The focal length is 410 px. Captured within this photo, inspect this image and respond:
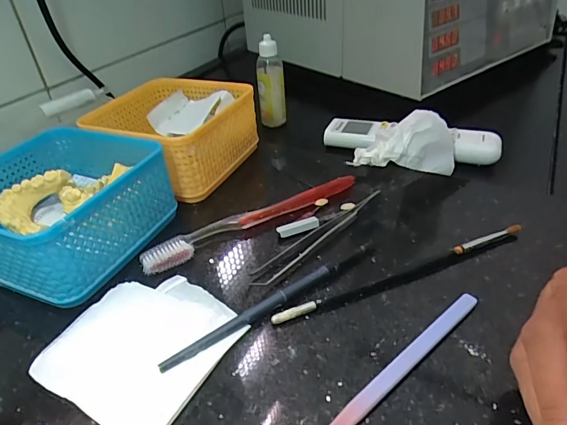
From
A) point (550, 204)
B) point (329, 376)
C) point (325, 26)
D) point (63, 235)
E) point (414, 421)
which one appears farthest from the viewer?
point (325, 26)

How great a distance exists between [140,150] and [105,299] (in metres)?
0.133

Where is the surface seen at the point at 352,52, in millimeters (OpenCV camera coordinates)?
(120, -279, 726)

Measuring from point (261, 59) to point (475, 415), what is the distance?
1.360 ft

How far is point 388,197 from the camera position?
0.350 metres

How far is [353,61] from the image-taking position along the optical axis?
2.528 feet

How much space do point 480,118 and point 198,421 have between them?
56.3 cm

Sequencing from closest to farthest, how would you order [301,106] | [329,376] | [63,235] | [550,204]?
[329,376]
[63,235]
[550,204]
[301,106]

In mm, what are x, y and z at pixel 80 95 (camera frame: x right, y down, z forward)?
(-230, -133, 463)

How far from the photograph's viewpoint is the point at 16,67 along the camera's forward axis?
19.98 inches

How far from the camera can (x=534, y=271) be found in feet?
0.894

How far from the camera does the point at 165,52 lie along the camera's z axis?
0.752m

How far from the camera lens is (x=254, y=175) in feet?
1.434

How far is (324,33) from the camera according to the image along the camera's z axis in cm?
60.6

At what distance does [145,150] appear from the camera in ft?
1.113

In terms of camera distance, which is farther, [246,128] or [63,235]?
[246,128]

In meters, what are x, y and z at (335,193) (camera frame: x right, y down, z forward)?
(0.045, -0.017, 0.359)

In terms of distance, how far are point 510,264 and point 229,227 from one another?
20.0cm

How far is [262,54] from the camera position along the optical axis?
0.479 m

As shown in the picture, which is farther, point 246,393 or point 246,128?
point 246,128

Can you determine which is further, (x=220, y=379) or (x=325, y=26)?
(x=325, y=26)

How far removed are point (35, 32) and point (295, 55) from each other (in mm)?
430

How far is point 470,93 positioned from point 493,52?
0.222 ft
